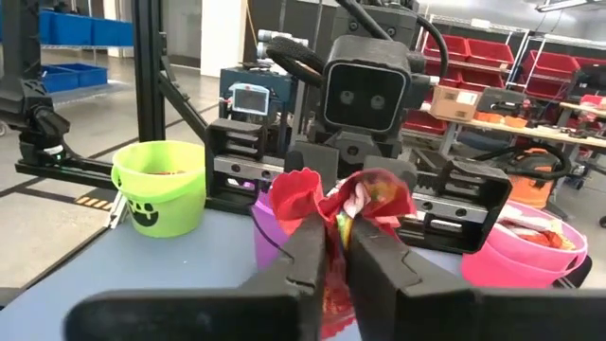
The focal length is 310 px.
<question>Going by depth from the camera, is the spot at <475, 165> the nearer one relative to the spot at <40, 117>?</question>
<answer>yes</answer>
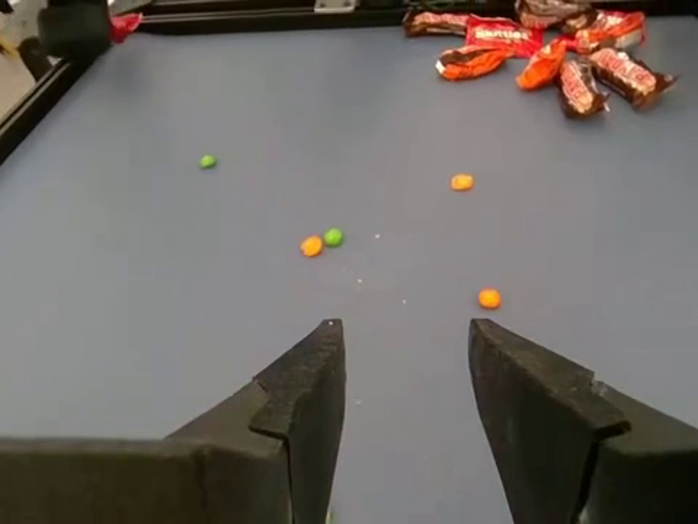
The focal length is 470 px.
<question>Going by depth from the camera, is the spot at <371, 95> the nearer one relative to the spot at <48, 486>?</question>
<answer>no</answer>
